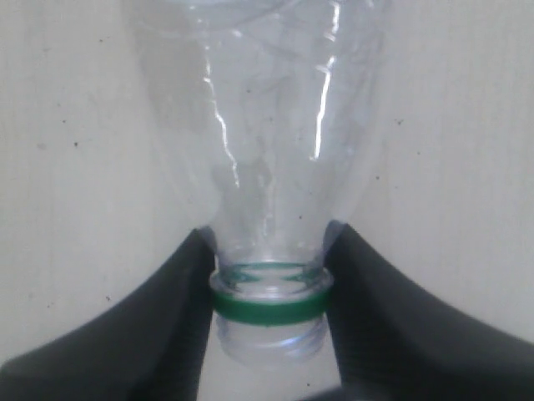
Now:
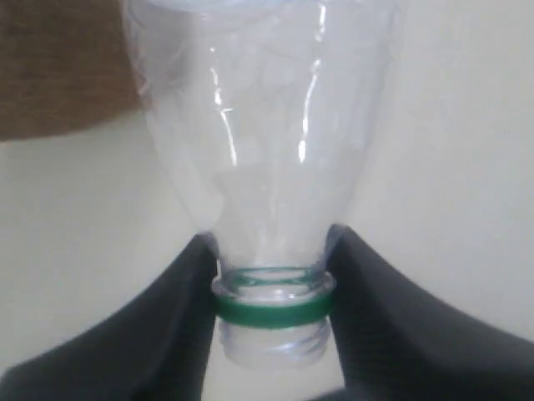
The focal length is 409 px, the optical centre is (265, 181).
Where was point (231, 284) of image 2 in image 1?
moved
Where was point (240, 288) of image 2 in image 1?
moved
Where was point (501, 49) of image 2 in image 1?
out of view
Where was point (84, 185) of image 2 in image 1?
out of view
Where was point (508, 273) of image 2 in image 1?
out of view
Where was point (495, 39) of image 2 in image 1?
out of view
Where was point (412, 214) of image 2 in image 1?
hidden
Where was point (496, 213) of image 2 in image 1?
[526, 294]
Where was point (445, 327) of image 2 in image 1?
on the gripper
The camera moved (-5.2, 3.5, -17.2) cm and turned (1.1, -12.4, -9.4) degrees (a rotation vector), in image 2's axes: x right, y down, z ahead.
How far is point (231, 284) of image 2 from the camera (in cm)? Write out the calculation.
Match in image 1: it moved, so can't triangulate
Estimated depth ≈ 11.1 cm
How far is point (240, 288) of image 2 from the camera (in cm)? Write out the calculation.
Match in image 1: it moved, so can't triangulate
Estimated depth ≈ 11.0 cm
